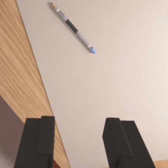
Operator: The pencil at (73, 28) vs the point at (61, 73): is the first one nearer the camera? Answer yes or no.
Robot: yes
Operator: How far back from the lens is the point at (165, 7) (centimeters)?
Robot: Maybe 33.9 centimeters.
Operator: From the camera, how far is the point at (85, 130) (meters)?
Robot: Maybe 0.474 meters.
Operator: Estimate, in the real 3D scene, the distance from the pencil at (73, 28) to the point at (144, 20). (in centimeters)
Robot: They're about 13.1 centimeters apart.
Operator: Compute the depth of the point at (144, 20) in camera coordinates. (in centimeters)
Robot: Roughly 34.7 centimeters.
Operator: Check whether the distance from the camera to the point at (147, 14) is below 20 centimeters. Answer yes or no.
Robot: no
